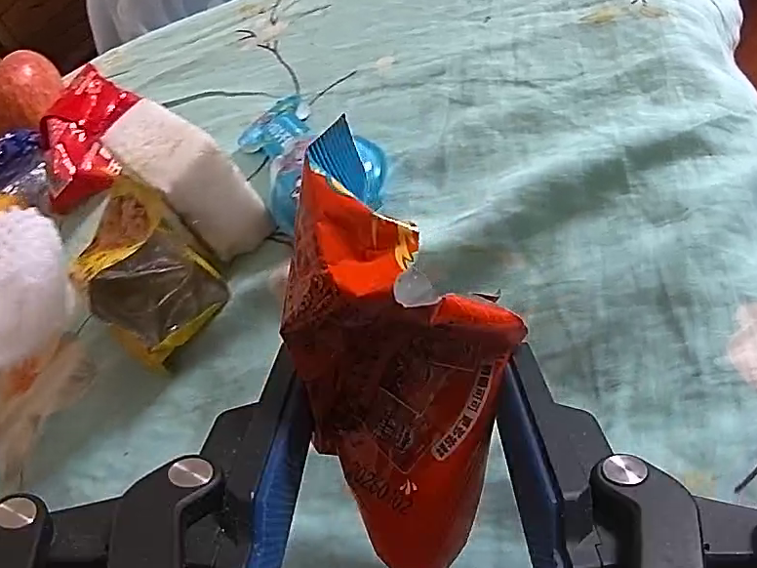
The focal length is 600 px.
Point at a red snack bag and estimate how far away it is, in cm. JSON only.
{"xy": [400, 385], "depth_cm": 10.2}
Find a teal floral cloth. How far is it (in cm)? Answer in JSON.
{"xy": [552, 91], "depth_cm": 20.9}
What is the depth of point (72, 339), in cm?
23.8
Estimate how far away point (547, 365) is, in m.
0.147
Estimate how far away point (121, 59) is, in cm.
43.6
